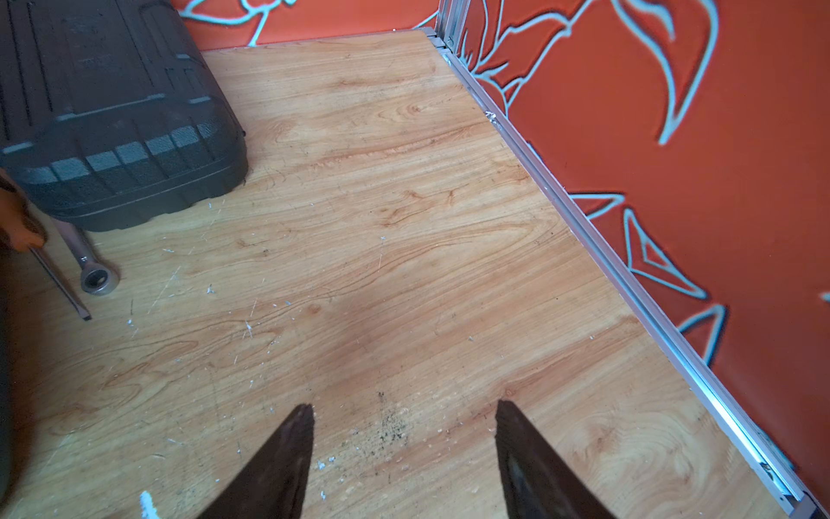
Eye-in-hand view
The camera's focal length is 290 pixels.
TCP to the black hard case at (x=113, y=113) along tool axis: 0.16 m
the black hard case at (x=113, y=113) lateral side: left
